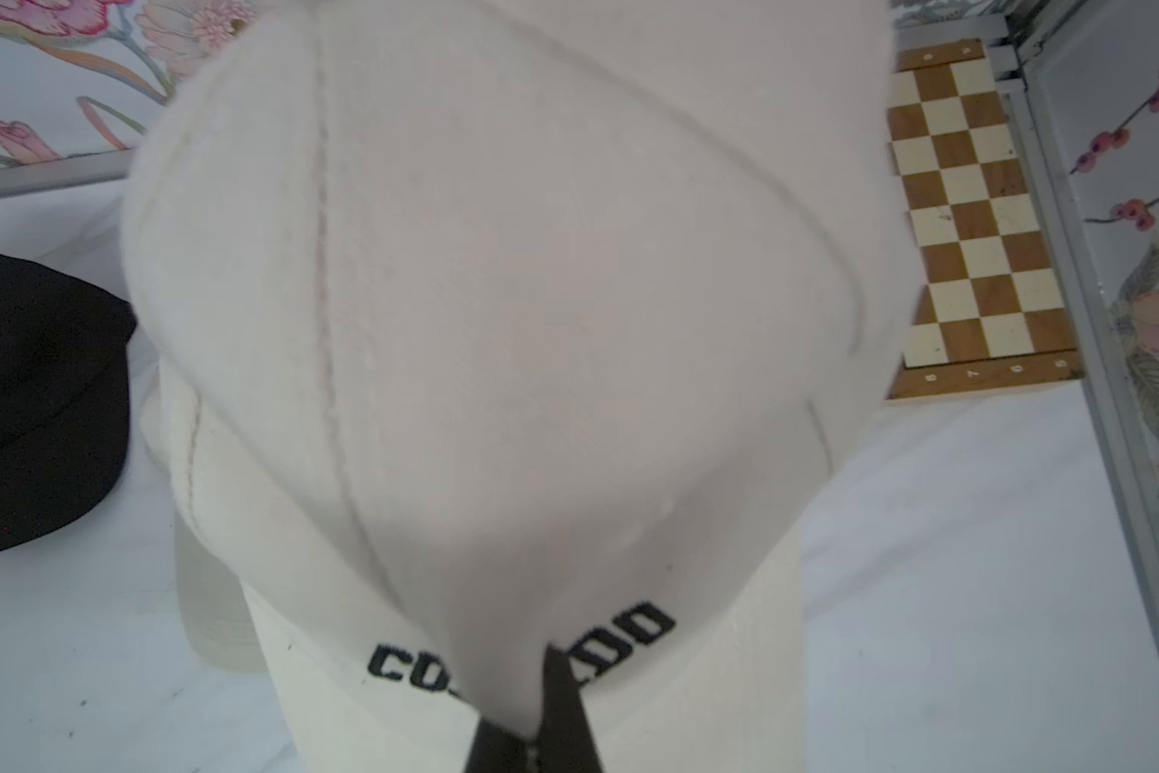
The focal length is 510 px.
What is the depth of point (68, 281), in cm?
38.1
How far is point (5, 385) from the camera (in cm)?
37.7
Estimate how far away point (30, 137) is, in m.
0.482
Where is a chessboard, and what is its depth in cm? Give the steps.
Pixel: (964, 214)
Endpoints: (947, 43), (986, 387)
Size in pixels = sqrt((986 - 947)^2 + (387 - 43)^2) = 346 px
Real size ≈ 23.8 cm
Depth = focal length * real size / size in pixels = 510 * 23.8 / 346 = 35.1 cm
